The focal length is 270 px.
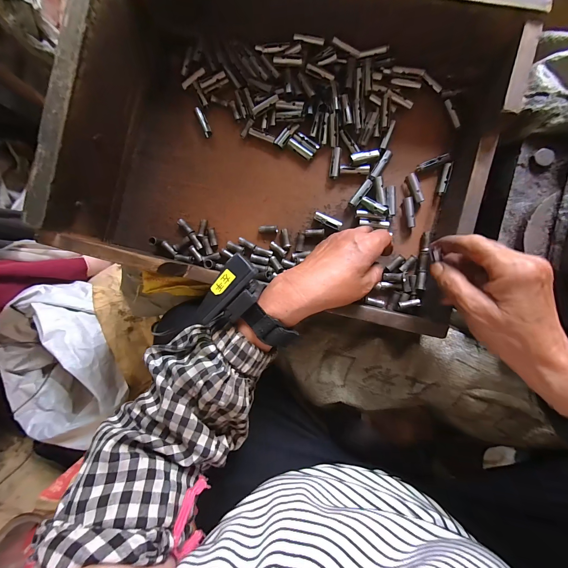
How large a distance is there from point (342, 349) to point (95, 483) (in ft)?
0.89

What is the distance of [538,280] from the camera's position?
20.0 centimetres

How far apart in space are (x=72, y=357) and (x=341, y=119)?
59.2cm

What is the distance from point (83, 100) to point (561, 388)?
51.5cm

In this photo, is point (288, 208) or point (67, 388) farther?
point (67, 388)

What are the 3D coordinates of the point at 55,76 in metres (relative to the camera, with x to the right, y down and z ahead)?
(-0.230, -0.209, 0.268)

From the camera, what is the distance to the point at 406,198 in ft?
1.10

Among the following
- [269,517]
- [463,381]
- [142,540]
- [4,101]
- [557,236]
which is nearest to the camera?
[142,540]

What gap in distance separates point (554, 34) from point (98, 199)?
1.831 feet

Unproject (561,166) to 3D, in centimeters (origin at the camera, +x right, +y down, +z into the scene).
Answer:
(29.8, -12.6, 28.6)

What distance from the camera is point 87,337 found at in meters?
0.52

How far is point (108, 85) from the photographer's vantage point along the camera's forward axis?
31.4cm

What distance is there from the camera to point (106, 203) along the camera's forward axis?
35.4 centimetres

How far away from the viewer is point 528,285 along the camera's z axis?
0.20 metres

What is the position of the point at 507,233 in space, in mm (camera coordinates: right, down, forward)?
(250, -56, 297)

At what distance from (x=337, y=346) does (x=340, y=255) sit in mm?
144

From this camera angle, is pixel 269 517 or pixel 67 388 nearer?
pixel 269 517

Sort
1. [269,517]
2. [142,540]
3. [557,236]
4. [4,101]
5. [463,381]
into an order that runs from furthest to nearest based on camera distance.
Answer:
[4,101], [463,381], [557,236], [269,517], [142,540]

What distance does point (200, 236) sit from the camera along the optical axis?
1.186 ft

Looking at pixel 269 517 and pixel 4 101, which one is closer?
pixel 269 517

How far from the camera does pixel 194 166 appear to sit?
37.2 centimetres

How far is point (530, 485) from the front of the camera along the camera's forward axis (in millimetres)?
385

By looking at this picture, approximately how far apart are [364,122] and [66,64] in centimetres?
32.6
